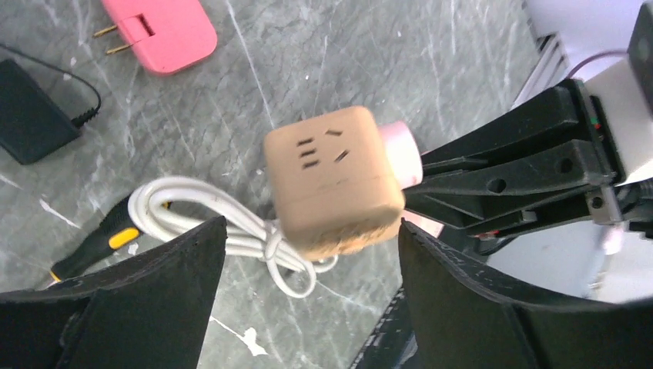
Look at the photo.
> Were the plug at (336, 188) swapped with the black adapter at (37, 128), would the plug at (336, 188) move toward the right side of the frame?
no
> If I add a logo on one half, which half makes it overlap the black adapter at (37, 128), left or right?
left
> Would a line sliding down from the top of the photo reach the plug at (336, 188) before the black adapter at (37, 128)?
no
